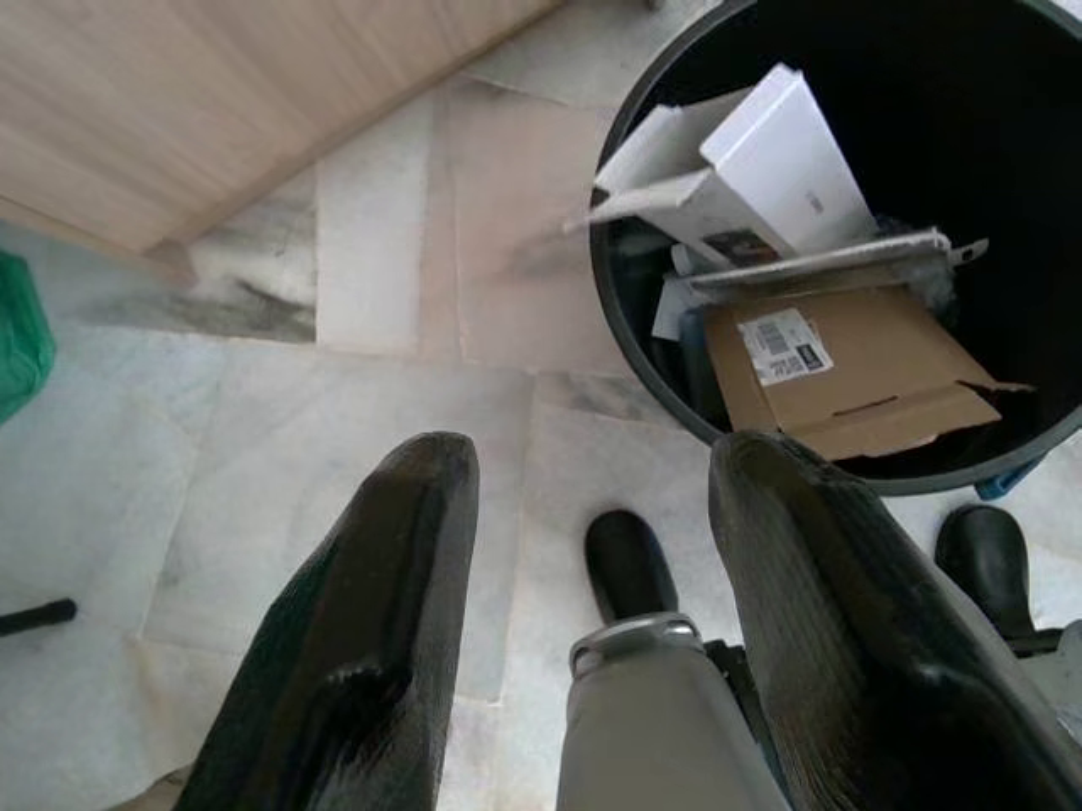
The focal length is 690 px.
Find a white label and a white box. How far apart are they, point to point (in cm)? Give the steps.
White label: pixel (786, 350), depth ≈ 49.8 cm
White box: pixel (741, 176), depth ≈ 39.0 cm
Offset in the image plane ≈ 11.1 cm
Depth offset = 49.8 - 39.0 = 10.8 cm
Total distance = √(offset in the image plane² + depth offset²) = √(11.1² + 10.8²) = 15.5 cm
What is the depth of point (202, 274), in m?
0.73
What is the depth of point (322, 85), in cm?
55.8
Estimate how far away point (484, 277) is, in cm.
68.7
